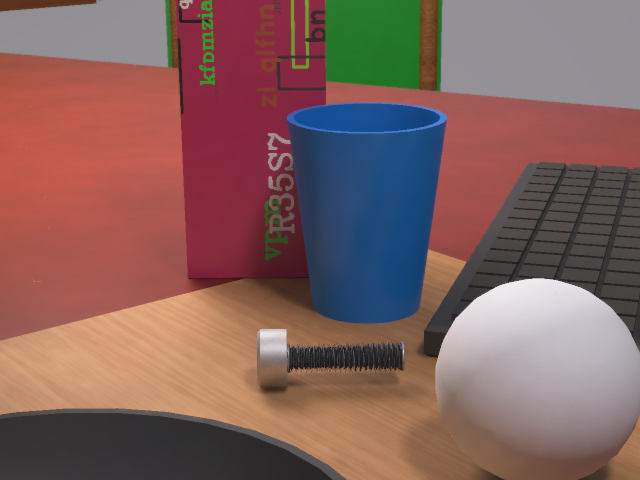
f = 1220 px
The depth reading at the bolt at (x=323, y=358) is 46.9 centimetres.
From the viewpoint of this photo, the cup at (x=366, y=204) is 51.8 centimetres away.
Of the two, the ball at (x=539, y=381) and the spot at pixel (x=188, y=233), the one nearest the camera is the ball at (x=539, y=381).
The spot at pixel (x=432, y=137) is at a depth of 51.9 centimetres.
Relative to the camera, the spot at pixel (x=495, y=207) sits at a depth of 72.4 centimetres.
